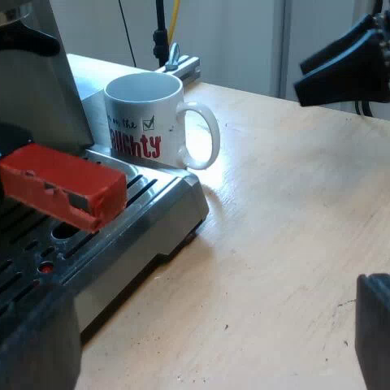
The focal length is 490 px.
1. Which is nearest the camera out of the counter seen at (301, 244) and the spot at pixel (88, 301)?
the spot at pixel (88, 301)
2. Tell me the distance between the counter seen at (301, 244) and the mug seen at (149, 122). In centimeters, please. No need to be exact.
19 cm
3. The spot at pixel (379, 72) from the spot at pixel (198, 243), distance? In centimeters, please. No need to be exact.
20 cm
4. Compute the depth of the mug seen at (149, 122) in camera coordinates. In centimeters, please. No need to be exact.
48 cm
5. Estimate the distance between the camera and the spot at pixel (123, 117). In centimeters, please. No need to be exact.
48 cm
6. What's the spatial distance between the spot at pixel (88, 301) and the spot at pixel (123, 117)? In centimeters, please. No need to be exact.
21 cm
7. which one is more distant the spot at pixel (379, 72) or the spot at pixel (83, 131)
the spot at pixel (83, 131)
